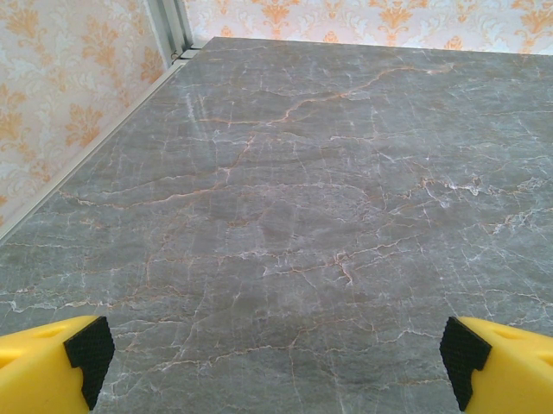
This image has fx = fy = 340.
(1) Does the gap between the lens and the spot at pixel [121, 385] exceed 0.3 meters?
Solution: no
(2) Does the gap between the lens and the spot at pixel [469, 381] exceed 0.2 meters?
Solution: no
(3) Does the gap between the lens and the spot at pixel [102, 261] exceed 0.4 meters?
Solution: no
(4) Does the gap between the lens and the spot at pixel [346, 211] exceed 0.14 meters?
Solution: yes
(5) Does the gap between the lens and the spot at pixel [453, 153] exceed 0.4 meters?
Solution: no
